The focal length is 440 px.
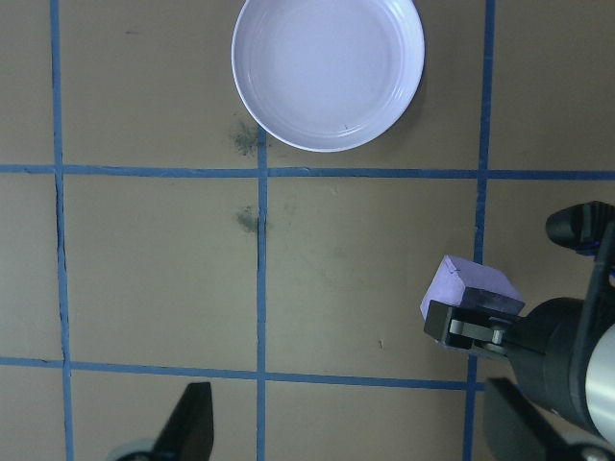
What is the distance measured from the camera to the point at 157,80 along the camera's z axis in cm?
49.7

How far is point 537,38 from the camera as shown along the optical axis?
0.46 metres

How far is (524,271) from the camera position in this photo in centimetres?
48.1

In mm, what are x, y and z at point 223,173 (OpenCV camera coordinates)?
(-101, -62, 500)

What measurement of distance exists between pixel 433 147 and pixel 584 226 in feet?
0.72

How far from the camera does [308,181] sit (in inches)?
19.40

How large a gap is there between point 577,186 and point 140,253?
19.19 inches

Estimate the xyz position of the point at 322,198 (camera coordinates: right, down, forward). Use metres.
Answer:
(0.011, -0.033, 0.493)

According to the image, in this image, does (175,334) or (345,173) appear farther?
(175,334)

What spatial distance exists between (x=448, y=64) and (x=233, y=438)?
0.49m

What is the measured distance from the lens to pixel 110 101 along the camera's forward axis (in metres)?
0.50

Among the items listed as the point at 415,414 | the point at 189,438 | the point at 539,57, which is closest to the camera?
the point at 189,438

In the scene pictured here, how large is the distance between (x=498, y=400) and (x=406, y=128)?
0.38 m

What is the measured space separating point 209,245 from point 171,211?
0.189 feet

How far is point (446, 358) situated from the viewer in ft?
1.63

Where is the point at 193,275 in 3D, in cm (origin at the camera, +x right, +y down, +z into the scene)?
(-13.8, 5.5, 51.4)

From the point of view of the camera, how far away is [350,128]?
478mm

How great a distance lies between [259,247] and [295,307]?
0.08 m

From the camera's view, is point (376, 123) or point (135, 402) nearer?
point (376, 123)

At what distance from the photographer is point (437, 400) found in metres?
0.50

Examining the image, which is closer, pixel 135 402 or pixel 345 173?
pixel 345 173

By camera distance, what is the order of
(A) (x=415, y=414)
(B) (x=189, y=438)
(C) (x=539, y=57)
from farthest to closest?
1. (A) (x=415, y=414)
2. (C) (x=539, y=57)
3. (B) (x=189, y=438)

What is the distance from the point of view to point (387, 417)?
20.05 inches
